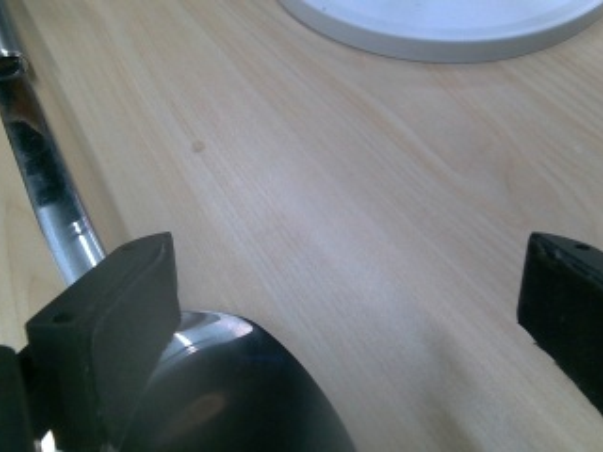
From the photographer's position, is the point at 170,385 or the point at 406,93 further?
the point at 406,93

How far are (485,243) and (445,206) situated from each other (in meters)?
0.021

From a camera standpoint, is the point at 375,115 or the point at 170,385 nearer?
the point at 170,385

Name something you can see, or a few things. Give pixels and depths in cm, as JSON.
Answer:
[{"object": "handle", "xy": [36, 161], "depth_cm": 17.2}, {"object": "bowl", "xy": [234, 396], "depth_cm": 11.4}]

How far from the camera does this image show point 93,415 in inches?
2.50

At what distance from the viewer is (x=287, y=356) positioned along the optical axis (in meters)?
0.132

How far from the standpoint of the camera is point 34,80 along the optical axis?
212mm

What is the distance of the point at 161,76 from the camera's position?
0.675 ft

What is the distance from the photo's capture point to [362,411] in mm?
127

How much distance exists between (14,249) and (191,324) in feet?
0.297

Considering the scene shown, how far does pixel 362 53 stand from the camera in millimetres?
202

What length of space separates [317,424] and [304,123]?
125mm

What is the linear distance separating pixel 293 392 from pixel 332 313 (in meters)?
0.036

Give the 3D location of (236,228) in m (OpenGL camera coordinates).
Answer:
(-0.025, -0.001, -0.161)

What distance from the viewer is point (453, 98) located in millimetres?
184

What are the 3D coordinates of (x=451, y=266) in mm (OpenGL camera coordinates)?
(54, -15, -147)

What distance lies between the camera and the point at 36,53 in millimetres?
221
